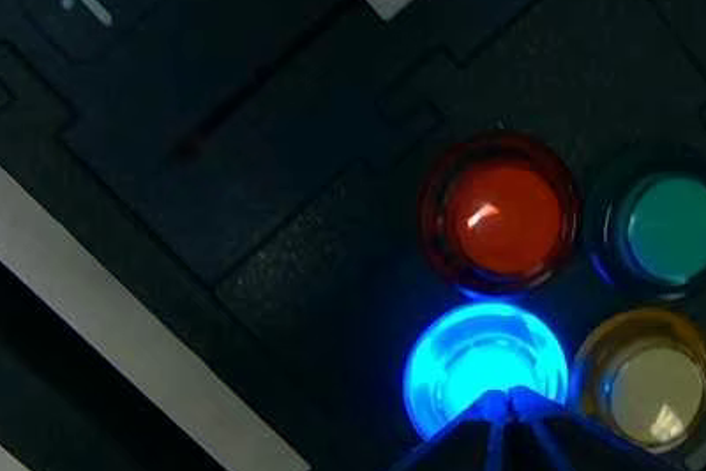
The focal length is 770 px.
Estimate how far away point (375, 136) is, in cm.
14.0
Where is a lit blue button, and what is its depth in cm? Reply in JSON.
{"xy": [482, 360], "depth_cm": 14.2}
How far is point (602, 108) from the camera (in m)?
0.147
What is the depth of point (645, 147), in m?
0.149
